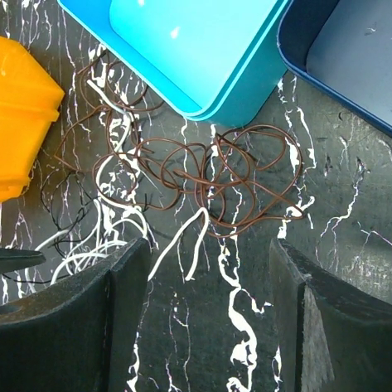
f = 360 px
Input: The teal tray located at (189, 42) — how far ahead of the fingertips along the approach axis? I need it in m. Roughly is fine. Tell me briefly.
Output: Around 0.20 meters to go.
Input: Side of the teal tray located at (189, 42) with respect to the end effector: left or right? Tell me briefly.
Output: Left for the teal tray located at (189, 42).
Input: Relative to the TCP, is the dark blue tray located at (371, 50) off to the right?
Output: yes
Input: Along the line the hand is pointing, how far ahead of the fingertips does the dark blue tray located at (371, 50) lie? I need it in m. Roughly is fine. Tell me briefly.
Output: Estimated 0.13 meters.
